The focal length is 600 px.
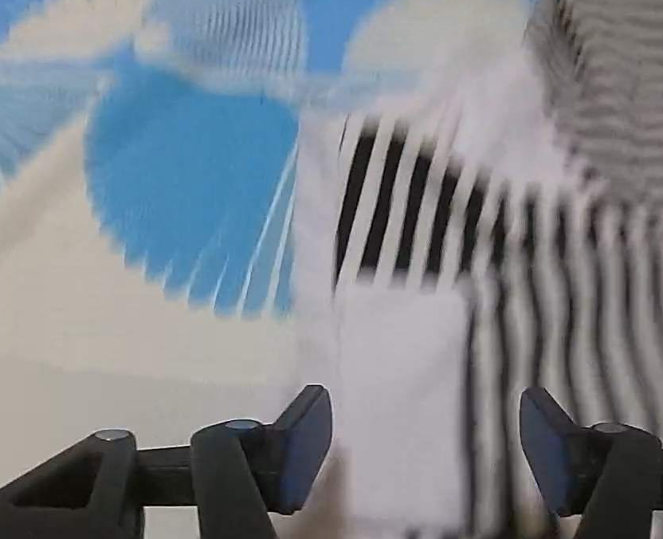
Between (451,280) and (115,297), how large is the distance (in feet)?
0.532

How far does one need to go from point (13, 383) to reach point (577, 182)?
0.308 m

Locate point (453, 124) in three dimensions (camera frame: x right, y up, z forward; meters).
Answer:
(0.066, 0.079, 0.312)

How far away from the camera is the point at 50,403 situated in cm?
24.9

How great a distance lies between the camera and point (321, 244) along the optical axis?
0.286 meters

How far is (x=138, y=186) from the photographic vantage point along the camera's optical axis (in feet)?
1.023

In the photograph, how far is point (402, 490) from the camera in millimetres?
225

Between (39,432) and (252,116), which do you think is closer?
(39,432)

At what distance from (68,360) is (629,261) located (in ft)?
0.914

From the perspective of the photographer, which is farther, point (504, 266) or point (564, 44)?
point (564, 44)

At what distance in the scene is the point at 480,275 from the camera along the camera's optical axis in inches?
10.60

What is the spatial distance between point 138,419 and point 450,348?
0.142m

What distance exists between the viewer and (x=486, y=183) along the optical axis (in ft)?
0.957

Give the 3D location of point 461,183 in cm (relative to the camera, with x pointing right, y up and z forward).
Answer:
(6.5, 4.3, 29.1)

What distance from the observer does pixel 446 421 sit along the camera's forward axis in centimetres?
23.9

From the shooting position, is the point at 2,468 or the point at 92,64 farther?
the point at 92,64

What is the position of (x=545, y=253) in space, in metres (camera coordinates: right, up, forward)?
(0.103, 0.007, 0.274)

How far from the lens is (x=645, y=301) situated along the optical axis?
0.850ft

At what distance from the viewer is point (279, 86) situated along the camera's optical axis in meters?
0.350

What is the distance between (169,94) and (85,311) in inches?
5.84

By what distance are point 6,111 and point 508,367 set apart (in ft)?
1.156
